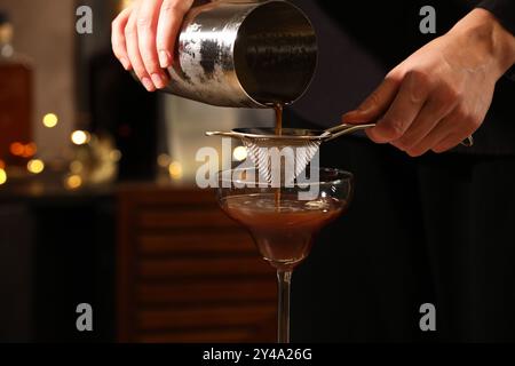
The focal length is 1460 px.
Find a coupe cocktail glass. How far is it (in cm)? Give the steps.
Location: (284, 219)
Endpoints: (284, 184), (284, 342)
Size in pixels = 342 - 184 = 158 px
Actual size: about 12.9 cm
Distance from the camera = focal length * actual size / size in pixels = 1460 * 12.9 / 158 = 119.2 cm
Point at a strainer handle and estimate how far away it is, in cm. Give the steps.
Location: (358, 127)
Endpoints: (326, 129), (473, 141)
Size in pixels = sqrt((473 - 326)^2 + (141 - 129)^2) = 147 px
Actual size: about 12.5 cm
Distance from the camera = focal length * actual size / size in pixels = 1460 * 12.5 / 147 = 124.1 cm
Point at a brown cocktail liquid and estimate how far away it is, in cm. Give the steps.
Location: (282, 223)
Endpoints: (223, 209), (335, 217)
Size in pixels = sqrt((335 - 223)^2 + (217 - 209)^2) = 112 px
Actual size: about 9.2 cm
Distance from the camera = focal length * actual size / size in pixels = 1460 * 9.2 / 112 = 119.9 cm
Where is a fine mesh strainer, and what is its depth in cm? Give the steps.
Location: (288, 140)
Endpoints: (208, 135), (472, 137)
Size in pixels = sqrt((472 - 208)^2 + (137 - 135)^2) = 264 px
Actual size: about 21.8 cm
Distance from the camera = focal length * actual size / size in pixels = 1460 * 21.8 / 264 = 120.6 cm
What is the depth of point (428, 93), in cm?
121.3
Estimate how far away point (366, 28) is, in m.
1.440
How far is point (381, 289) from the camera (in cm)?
150.1
